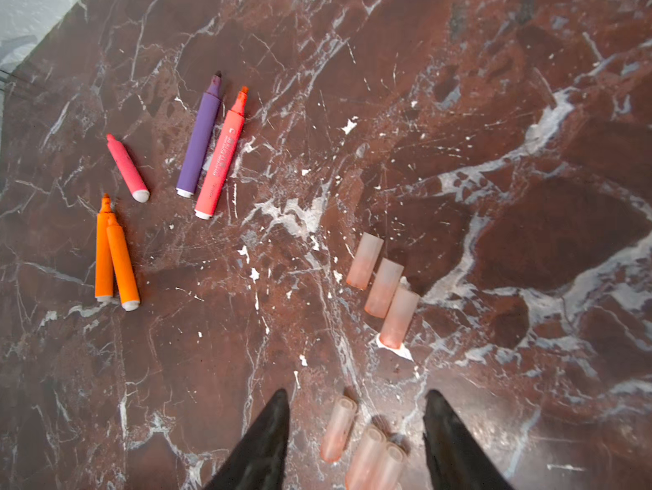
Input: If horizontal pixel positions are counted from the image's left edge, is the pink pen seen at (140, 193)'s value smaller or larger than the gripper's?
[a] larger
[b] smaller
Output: b
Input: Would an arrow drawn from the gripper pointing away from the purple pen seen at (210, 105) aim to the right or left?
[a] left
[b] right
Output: b
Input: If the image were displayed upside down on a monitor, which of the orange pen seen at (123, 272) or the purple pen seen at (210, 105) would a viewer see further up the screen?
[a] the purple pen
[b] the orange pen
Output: b
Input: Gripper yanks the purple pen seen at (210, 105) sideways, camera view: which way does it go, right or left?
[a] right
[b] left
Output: a
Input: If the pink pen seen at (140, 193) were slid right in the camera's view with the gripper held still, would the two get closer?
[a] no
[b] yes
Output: b
